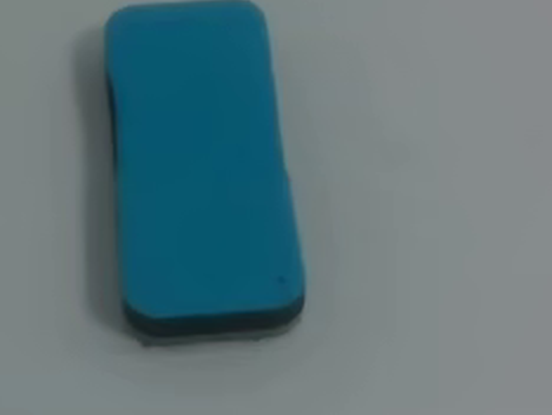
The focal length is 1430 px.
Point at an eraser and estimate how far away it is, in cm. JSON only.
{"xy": [199, 166], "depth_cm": 35.8}
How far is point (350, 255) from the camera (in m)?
0.356
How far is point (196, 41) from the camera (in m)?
0.378
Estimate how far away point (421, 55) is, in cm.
38.6
